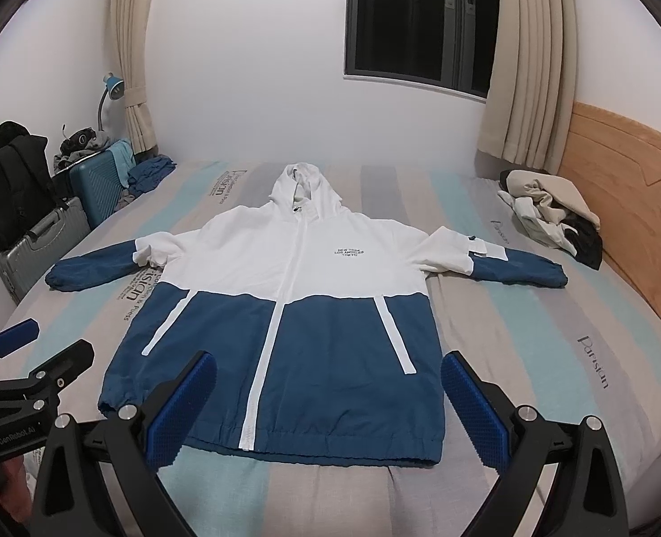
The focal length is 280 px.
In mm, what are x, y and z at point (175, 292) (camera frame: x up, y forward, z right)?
(-46, 491, -307)

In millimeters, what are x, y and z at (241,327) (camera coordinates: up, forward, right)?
(-95, 432, -144)

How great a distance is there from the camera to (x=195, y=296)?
0.485 meters

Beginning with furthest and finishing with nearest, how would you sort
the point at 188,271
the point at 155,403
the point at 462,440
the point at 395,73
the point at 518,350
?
the point at 395,73, the point at 188,271, the point at 518,350, the point at 462,440, the point at 155,403

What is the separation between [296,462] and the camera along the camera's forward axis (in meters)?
0.270

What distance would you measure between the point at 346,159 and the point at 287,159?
262mm

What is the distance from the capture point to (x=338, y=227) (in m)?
0.719

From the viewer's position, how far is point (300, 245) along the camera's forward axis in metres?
0.663

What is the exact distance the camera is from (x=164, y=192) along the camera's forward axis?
978mm

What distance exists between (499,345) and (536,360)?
0.088m

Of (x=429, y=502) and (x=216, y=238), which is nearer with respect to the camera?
(x=429, y=502)

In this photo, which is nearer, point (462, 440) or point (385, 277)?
point (462, 440)

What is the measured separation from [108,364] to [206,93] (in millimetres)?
1160

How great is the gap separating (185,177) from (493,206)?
1.282 metres

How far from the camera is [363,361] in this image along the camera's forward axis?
38.5 cm

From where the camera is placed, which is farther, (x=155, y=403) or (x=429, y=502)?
(x=429, y=502)

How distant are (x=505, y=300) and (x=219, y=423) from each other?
58.7 cm

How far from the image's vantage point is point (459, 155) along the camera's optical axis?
1.100m

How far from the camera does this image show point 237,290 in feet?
1.687

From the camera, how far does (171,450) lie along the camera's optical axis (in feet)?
0.203

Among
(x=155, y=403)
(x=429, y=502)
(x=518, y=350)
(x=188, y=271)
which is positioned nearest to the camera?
(x=155, y=403)

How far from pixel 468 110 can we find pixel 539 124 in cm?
34.4

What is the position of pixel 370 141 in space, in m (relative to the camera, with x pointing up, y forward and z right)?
(0.549, 1.107, 0.173)
